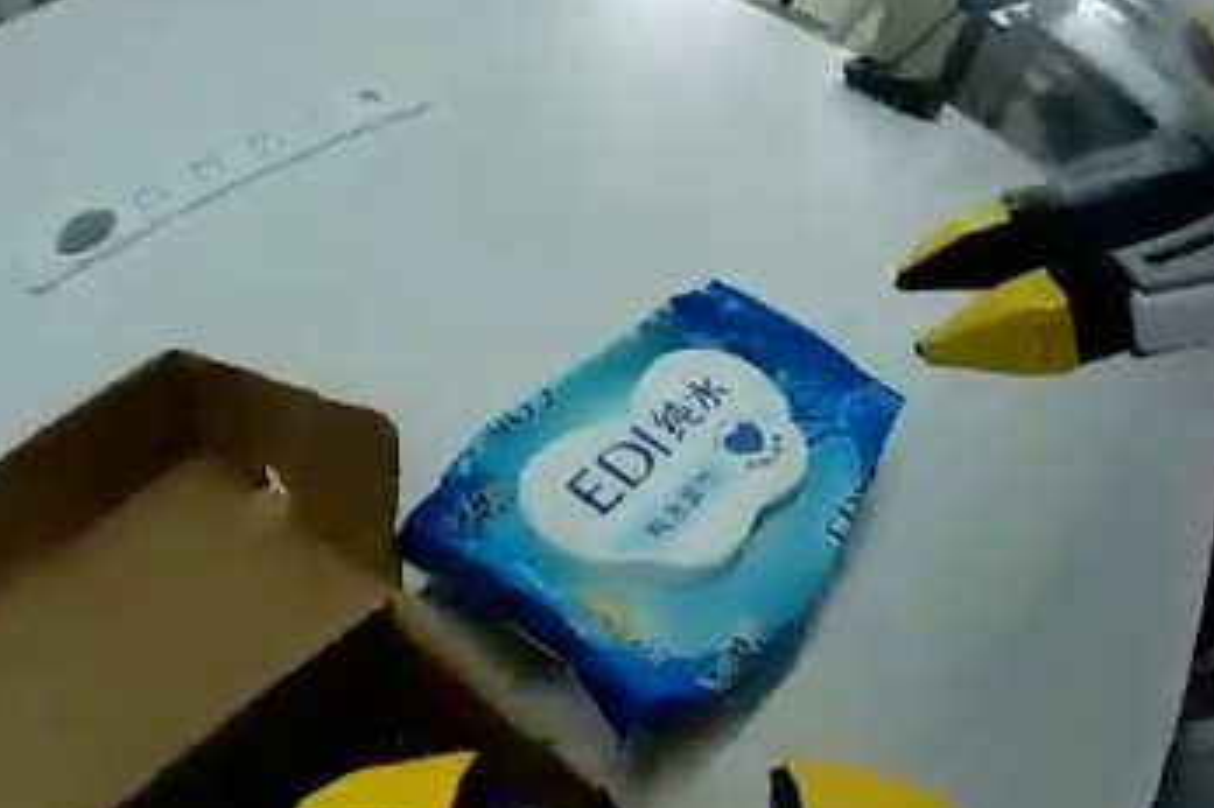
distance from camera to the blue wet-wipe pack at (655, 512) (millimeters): 235
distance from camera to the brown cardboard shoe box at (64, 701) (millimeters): 138
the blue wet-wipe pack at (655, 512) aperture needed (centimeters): 11.8
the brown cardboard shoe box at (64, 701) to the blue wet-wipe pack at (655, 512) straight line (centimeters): 18.7
